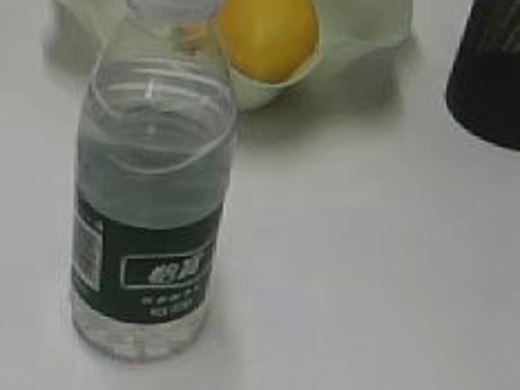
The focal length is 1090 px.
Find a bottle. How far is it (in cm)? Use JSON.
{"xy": [157, 119], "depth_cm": 37.7}
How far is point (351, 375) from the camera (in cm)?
46.1
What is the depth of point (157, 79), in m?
0.373
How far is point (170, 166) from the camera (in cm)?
38.6
